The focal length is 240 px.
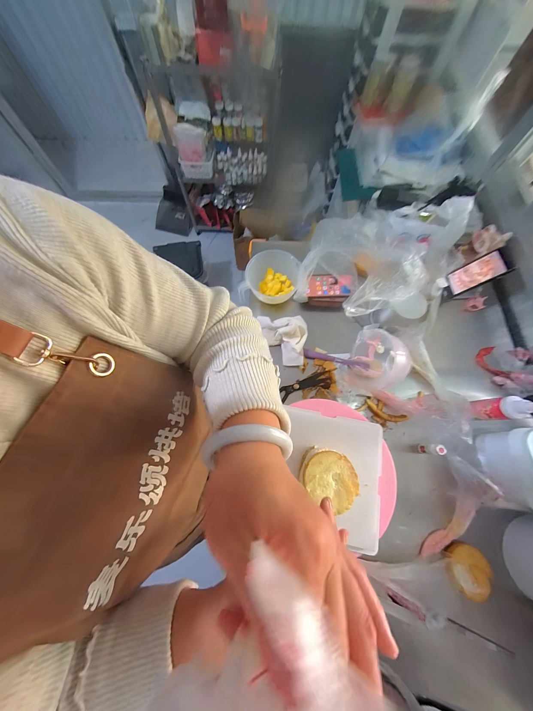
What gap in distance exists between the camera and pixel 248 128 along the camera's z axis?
1.338 metres

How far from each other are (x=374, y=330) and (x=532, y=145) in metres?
0.768

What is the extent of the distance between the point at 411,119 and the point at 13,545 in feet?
5.416

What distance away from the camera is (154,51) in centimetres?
105.3

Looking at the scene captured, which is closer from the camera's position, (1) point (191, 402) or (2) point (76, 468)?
(2) point (76, 468)

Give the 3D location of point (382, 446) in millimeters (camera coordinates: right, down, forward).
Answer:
(239, 188, 498)

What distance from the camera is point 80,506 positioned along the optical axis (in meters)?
0.199

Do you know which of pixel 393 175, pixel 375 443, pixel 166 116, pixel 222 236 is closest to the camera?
pixel 375 443

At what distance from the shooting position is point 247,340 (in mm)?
278

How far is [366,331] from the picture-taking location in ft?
2.102

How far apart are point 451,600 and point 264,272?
0.883 m

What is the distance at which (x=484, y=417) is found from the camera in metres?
0.576

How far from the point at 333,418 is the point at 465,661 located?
696mm

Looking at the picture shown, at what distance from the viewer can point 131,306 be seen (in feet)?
0.760

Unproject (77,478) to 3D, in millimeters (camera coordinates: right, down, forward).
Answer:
(-160, 104, 204)

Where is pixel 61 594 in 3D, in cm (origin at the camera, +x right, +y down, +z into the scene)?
(-15.9, 18.6, 18.7)

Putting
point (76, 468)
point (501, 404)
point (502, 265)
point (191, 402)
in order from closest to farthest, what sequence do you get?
point (76, 468), point (191, 402), point (501, 404), point (502, 265)

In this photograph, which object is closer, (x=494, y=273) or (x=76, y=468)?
(x=76, y=468)

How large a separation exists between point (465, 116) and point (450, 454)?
44.70 inches

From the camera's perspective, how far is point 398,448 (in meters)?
0.658

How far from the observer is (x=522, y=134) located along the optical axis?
701 millimetres

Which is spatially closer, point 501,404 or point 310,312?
point 501,404

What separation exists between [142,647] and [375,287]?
66.0 centimetres
